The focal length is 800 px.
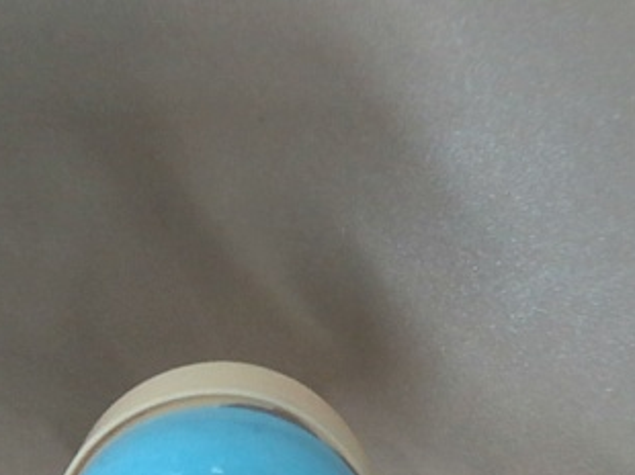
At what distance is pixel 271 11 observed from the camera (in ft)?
0.593

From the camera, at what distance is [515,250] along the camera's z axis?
18.9 cm

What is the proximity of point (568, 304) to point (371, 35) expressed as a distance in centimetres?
7.8

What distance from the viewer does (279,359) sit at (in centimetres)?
19.4

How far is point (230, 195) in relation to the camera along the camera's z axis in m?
0.188

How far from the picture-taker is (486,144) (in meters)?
0.185

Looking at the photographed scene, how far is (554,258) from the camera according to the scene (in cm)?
19.0

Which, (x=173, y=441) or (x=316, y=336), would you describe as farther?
(x=316, y=336)

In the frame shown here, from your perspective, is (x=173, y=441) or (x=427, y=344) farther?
(x=427, y=344)

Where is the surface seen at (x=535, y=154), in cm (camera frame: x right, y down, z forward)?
(5.0, -1.9, 18.6)

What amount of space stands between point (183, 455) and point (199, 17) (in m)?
0.102

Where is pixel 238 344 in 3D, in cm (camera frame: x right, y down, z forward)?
(-1.9, 2.6, 19.3)

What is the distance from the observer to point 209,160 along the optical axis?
0.611ft

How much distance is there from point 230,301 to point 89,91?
2.38 inches

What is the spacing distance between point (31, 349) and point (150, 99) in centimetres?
6.9

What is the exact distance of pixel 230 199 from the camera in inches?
7.39

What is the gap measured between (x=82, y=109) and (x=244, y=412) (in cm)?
8.9

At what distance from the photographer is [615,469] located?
19.8cm

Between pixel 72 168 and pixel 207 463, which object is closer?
pixel 207 463

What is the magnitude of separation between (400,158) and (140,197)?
6.2 centimetres

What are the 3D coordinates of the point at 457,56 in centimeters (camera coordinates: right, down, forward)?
(3.2, -4.1, 18.2)
